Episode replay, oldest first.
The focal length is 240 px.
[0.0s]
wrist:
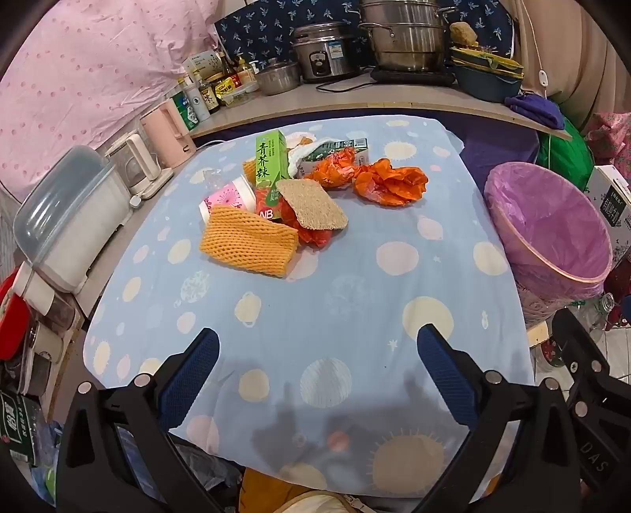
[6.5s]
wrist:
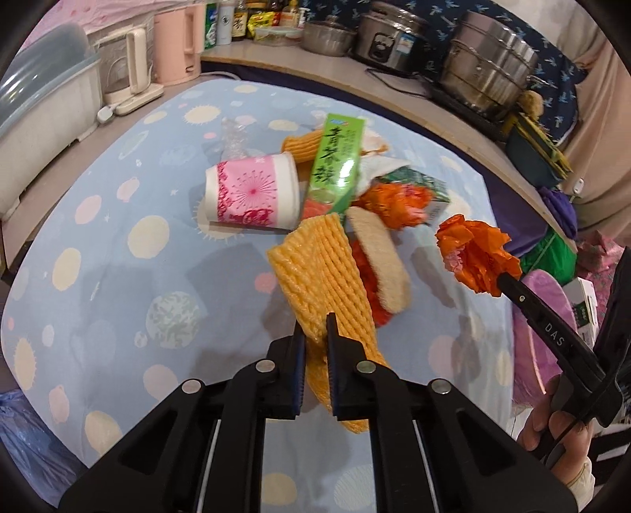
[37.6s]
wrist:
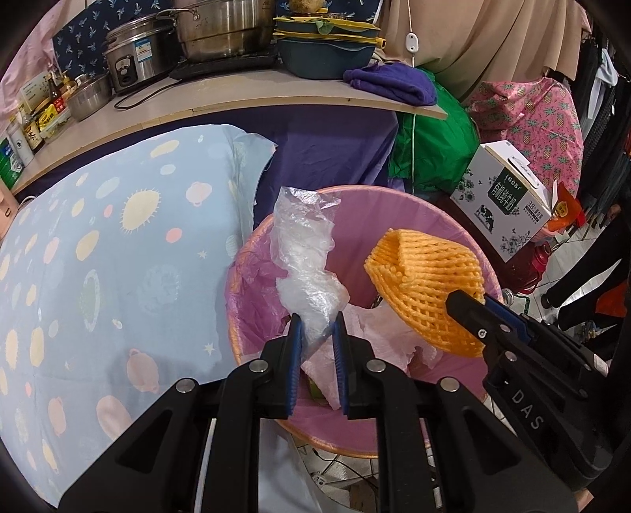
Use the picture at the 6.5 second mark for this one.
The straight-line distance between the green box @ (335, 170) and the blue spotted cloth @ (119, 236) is 233 mm.
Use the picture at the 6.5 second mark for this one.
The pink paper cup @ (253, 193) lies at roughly 203 mm from the camera.
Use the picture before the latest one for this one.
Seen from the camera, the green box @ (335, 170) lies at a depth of 211 mm.
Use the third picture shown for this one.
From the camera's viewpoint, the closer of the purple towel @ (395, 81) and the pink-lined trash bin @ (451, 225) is the pink-lined trash bin.
